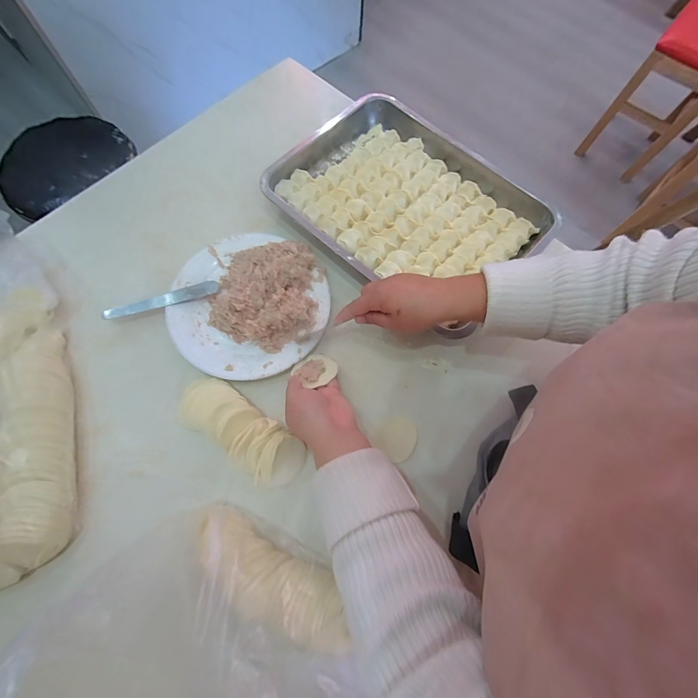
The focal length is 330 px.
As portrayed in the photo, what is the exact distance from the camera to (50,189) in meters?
0.76

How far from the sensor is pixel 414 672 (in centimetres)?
21.7

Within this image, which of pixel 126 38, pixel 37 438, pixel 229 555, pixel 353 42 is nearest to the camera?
pixel 229 555

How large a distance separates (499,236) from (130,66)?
4.864ft

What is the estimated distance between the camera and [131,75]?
3.960 ft

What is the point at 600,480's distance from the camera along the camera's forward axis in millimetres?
178

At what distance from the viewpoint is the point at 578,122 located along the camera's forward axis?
1.68 meters

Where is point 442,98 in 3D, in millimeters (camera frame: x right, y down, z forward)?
(507, -1365, 1798)

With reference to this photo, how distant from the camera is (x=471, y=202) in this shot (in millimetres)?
531

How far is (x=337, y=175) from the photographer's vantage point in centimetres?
54.5

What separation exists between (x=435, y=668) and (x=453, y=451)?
0.24 metres

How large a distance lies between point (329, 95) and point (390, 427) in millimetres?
646

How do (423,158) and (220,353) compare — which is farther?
(423,158)

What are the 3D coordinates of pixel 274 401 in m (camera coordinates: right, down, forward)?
(-0.101, 0.071, 0.447)

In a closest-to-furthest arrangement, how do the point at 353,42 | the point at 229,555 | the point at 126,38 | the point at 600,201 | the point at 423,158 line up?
the point at 229,555 < the point at 423,158 < the point at 126,38 < the point at 600,201 < the point at 353,42

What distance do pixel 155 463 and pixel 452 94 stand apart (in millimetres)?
2196

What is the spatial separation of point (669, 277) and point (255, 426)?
0.42 m

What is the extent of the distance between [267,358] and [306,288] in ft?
0.39

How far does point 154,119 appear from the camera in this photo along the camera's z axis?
1.36 meters

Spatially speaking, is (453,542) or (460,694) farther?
(453,542)

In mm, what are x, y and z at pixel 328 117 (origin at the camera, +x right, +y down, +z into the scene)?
(-40, -450, 642)

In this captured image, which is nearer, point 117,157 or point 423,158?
point 423,158

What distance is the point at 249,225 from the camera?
1.801 feet
